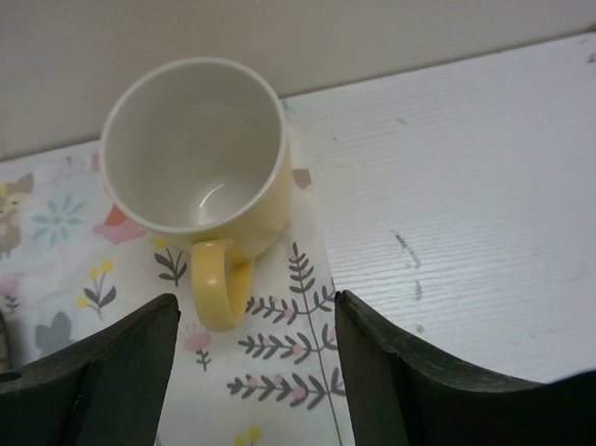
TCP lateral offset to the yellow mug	4 centimetres left
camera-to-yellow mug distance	23 centimetres
